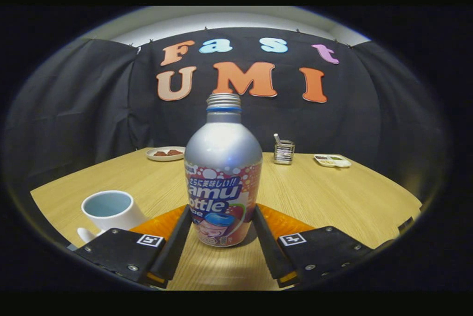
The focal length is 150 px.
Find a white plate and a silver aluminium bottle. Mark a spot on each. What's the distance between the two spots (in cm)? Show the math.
White plate: at (159, 158), depth ≈ 61.3 cm
Silver aluminium bottle: at (223, 150), depth ≈ 10.2 cm
Difference in the image plane ≈ 25.5 cm
Depth difference = 61.3 - 10.2 = 51.1 cm
Distance = √(difference in the image plane² + depth difference²) = √(25.5² + 51.1²) = 57.1 cm
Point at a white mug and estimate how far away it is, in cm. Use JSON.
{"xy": [109, 207], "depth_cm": 17.1}
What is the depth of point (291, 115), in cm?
74.0
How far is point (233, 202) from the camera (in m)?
0.112
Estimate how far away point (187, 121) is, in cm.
89.2
